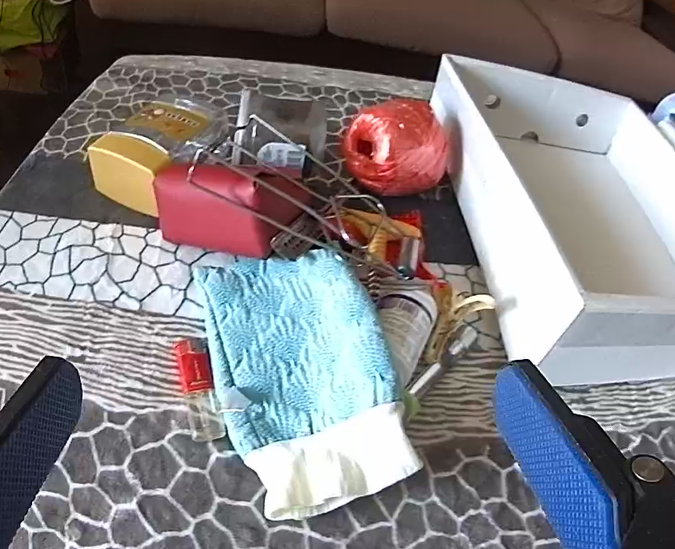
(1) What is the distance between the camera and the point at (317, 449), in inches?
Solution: 11.5 inches
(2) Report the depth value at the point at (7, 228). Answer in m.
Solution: 0.393 metres
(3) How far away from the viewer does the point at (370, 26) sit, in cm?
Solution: 106.9 centimetres
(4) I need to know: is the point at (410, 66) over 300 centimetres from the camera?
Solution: no
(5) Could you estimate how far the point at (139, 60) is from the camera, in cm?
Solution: 64.2 centimetres
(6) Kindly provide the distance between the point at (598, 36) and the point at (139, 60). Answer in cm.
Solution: 124.5 centimetres
